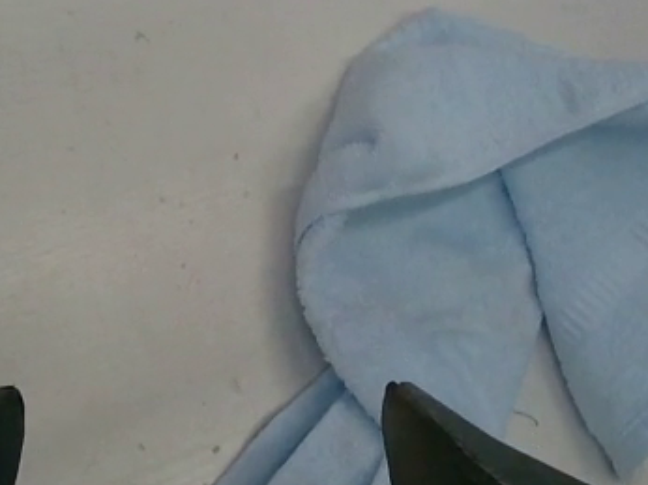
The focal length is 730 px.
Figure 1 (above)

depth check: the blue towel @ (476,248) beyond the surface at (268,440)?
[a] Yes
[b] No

a

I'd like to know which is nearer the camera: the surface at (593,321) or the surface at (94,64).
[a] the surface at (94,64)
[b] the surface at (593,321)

a

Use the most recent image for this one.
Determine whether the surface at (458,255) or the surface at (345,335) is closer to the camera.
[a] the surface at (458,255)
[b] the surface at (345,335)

b

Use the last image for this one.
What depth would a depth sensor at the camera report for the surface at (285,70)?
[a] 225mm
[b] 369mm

b

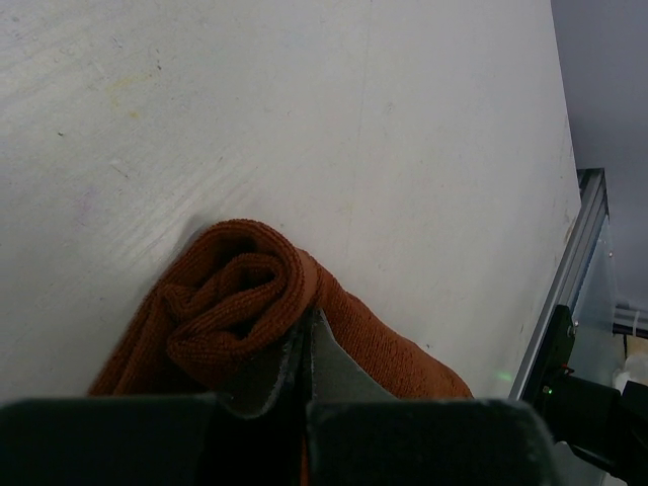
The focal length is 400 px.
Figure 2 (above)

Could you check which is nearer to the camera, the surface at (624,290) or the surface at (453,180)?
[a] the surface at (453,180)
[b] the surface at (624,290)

a

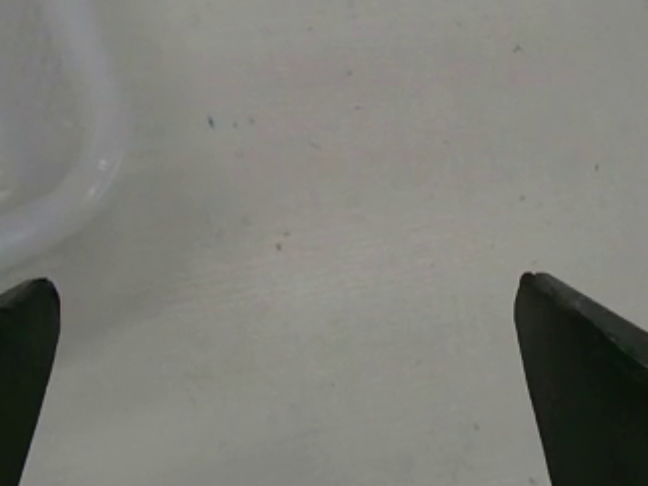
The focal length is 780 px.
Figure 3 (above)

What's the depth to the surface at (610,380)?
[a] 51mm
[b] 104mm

b

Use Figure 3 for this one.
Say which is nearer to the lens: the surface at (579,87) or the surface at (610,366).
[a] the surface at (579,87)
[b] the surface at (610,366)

b

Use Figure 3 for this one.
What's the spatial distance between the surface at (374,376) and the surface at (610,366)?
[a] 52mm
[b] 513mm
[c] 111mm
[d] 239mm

d

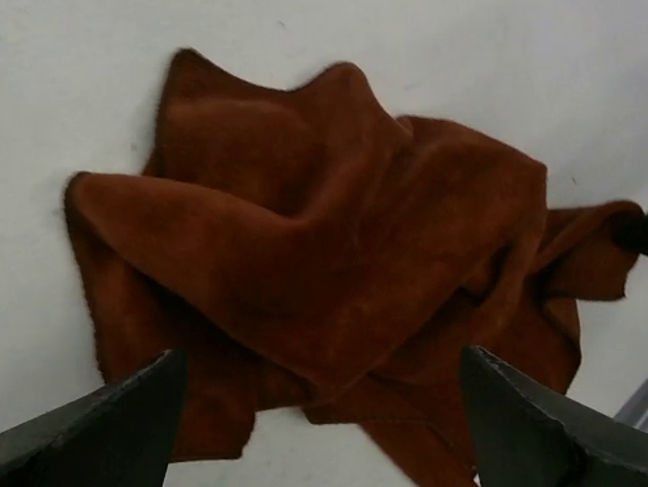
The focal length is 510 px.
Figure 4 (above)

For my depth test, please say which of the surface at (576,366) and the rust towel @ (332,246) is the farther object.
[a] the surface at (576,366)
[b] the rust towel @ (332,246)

a

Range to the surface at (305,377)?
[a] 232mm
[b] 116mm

a

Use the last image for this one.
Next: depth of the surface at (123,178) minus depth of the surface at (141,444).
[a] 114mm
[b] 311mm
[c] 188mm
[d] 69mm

a

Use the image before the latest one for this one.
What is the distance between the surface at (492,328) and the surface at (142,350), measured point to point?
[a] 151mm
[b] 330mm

a

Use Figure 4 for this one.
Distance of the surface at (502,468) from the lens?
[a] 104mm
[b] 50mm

a

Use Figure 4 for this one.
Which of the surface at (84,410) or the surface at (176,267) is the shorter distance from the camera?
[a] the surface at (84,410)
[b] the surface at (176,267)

a

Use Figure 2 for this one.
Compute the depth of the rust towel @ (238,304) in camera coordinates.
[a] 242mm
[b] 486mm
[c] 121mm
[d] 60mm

c

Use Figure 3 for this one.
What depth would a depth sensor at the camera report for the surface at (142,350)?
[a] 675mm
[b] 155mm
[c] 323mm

c

